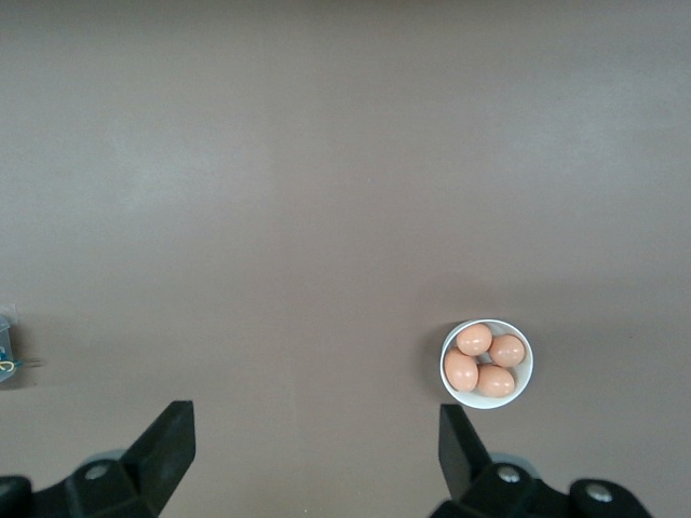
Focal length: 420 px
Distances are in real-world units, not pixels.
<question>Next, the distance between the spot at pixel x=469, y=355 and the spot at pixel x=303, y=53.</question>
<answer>Best guess: 17.5 inches.</answer>
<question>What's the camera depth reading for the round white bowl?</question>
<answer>Depth: 21.3 inches.</answer>
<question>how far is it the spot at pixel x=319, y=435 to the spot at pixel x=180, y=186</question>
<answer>roughly 15.5 inches</answer>
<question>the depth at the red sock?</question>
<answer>The camera can't see the red sock from here.</answer>
